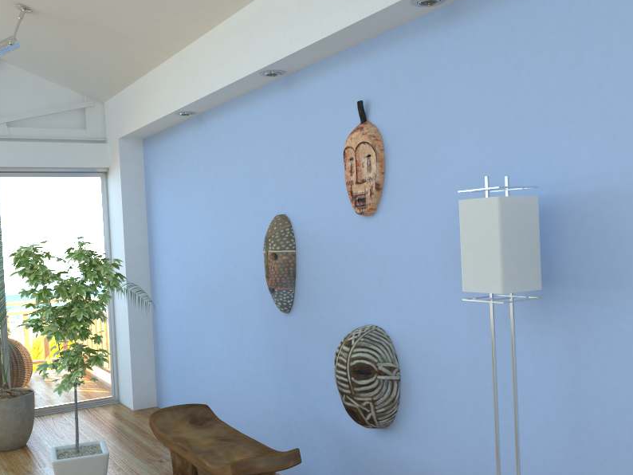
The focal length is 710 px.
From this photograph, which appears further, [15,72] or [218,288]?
[15,72]

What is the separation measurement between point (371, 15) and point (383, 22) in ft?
0.40

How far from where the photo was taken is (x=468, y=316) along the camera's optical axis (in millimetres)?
2674

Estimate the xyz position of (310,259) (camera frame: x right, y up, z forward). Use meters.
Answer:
(-0.03, -0.11, 3.61)

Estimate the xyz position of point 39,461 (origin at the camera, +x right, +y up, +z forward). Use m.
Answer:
(-1.76, -1.42, 4.40)

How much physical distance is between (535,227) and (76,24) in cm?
339

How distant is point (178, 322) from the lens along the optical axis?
17.2 feet

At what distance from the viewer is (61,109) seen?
573cm

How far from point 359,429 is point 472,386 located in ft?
2.67

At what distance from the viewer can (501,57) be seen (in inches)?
98.0

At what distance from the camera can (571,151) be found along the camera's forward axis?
2264mm

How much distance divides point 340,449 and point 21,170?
3.60 meters

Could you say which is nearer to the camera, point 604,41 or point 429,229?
point 604,41

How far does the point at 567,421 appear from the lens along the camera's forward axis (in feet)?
7.59

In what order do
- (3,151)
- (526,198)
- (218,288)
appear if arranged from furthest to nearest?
1. (3,151)
2. (218,288)
3. (526,198)

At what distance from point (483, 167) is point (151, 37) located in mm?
2603

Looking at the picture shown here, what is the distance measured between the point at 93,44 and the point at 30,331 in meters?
2.41

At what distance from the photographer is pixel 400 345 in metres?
3.02

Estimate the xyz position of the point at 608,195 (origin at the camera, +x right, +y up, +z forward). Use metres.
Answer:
(0.87, 0.12, 2.16)

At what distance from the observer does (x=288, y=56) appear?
3350mm

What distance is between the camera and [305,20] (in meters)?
3.18

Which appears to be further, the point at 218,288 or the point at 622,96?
the point at 218,288

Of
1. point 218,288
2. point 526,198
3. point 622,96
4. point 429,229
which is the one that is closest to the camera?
point 622,96
